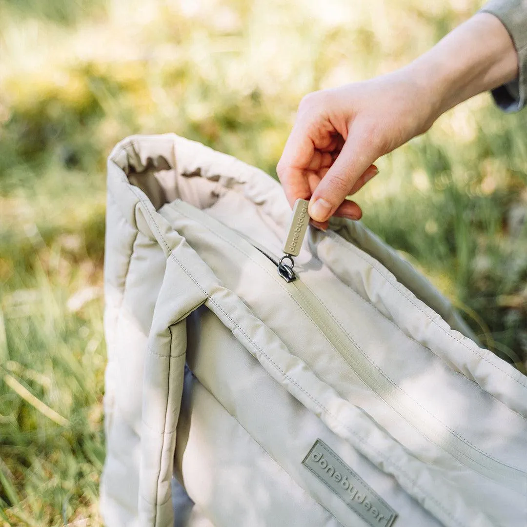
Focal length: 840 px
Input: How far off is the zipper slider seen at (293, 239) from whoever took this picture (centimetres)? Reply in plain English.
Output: Measured from the camera, the zipper slider seen at (293, 239) is 60.7 centimetres away.
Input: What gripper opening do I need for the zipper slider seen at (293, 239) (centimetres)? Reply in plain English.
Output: The span of the zipper slider seen at (293, 239) from edge to edge is 1.2 centimetres.
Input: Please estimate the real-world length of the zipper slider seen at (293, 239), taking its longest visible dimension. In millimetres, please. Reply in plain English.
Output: The span of the zipper slider seen at (293, 239) along its longest direction is 60 millimetres.
